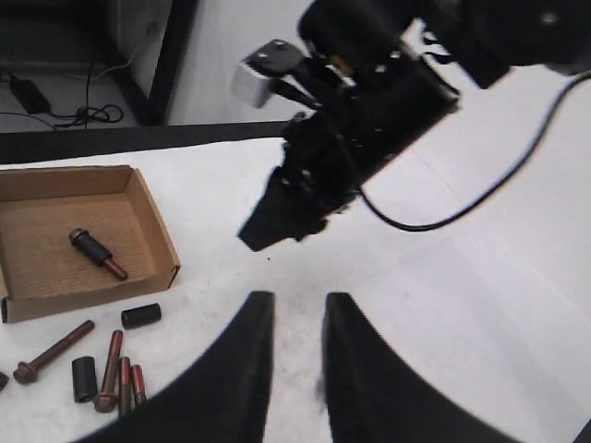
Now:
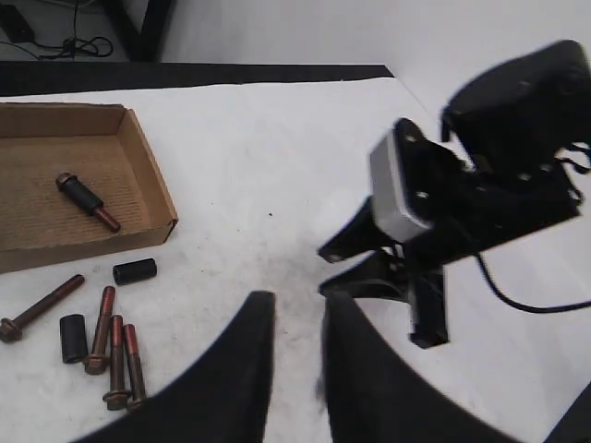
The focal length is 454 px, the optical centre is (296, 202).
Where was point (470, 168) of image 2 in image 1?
moved
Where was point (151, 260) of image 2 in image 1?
[156, 305]
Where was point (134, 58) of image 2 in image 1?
[143, 122]
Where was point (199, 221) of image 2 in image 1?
[201, 267]
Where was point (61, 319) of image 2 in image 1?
[73, 362]
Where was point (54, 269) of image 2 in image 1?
[68, 316]
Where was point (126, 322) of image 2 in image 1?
[133, 363]
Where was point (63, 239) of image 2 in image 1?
[75, 288]
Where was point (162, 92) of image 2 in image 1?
[165, 152]
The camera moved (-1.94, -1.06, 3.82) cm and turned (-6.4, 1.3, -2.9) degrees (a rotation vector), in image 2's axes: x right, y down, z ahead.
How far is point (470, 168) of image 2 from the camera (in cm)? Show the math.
Match in image 1: it moved, so can't triangulate
Depth by eye ≈ 30.2 cm
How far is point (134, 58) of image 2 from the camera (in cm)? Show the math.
Match in image 1: (143, 122)
Lens distortion: small
With the camera's turn undone = (143, 122) rotated by (6.4, -1.3, 2.9) degrees = (133, 59)
Parallax in x = 133 − 134 = -1 px, too small to triangulate
Depth by eye ≈ 169.0 cm
